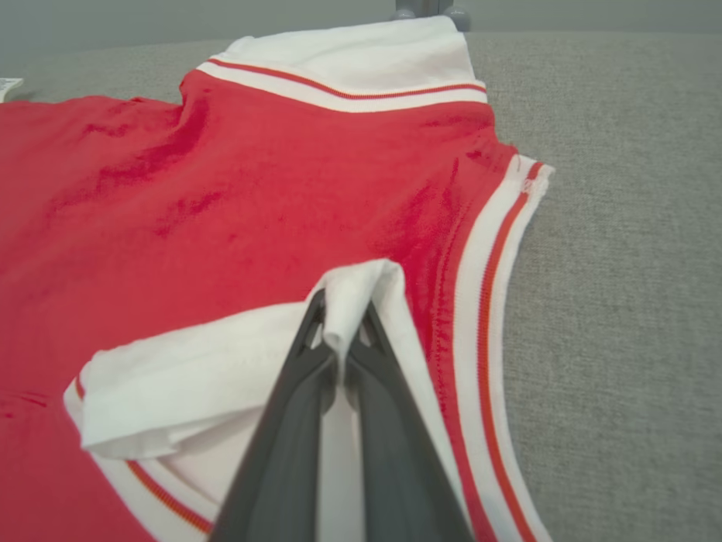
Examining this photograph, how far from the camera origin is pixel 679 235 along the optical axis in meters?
0.16

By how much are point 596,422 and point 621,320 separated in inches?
1.55

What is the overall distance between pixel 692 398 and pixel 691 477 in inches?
0.99

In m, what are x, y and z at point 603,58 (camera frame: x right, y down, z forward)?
(0.141, -0.124, 0.229)

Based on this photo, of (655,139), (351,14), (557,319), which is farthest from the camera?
(351,14)

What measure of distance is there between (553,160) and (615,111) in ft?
0.17

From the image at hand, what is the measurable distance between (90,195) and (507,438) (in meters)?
0.21

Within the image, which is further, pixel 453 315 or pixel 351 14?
pixel 351 14

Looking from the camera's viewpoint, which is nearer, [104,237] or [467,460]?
[467,460]

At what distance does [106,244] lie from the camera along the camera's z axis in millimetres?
162

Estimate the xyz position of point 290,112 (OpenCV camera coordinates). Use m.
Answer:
(-0.036, -0.081, 0.192)

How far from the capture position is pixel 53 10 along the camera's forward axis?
55.2 centimetres

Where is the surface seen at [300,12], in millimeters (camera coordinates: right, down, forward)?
(-84, -362, 520)

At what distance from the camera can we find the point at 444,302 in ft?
0.46

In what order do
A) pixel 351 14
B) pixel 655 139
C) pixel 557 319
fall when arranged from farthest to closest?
pixel 351 14, pixel 655 139, pixel 557 319

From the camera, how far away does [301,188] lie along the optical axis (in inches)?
6.87

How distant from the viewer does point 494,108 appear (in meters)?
0.21

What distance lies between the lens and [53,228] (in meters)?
0.17

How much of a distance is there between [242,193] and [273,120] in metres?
0.04

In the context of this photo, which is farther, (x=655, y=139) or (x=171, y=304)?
(x=655, y=139)

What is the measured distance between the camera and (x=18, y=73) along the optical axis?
291mm

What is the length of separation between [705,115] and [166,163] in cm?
27.3

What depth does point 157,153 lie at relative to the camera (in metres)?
0.19
